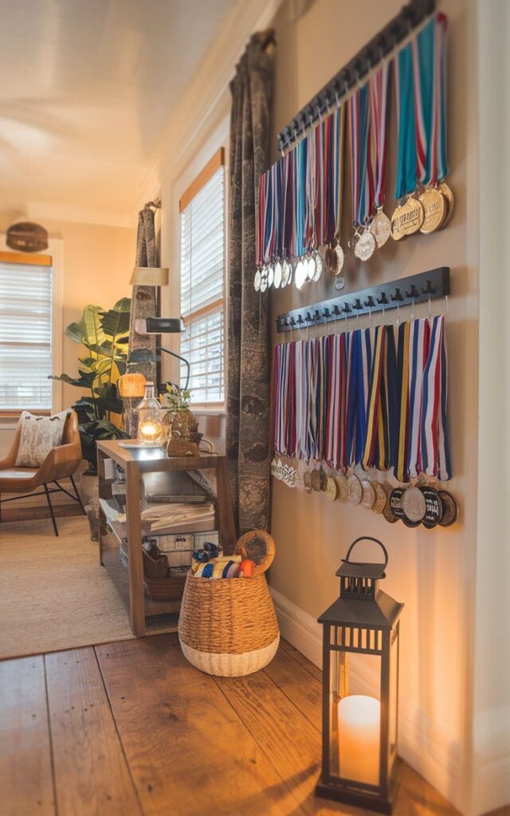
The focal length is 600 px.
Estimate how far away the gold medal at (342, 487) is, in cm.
191.2
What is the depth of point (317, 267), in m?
1.996
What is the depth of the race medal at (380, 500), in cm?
171.8
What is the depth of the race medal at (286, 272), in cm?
219.5
